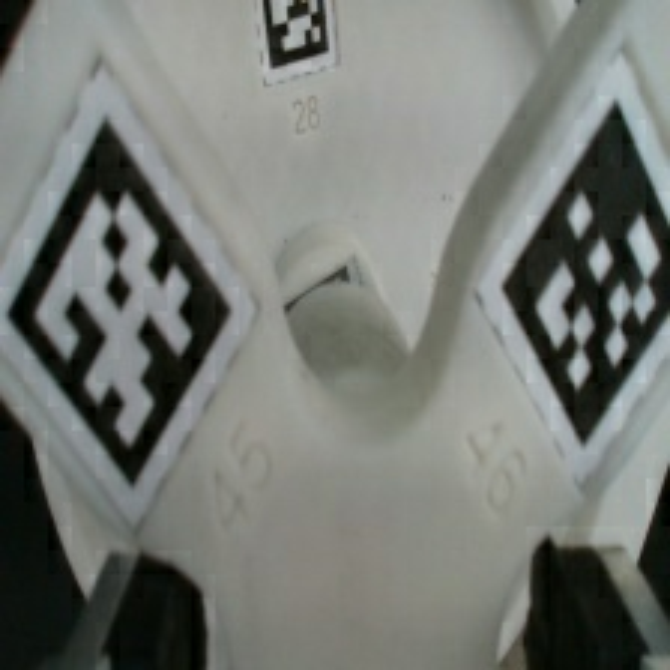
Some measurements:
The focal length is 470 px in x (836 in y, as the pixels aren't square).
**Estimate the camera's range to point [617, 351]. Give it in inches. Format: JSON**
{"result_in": 2.5}

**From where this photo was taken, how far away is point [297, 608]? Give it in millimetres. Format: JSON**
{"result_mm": 62}

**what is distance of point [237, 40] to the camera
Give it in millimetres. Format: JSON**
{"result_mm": 159}

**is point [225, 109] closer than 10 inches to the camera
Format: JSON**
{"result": true}

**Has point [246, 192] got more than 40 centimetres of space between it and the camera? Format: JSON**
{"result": false}

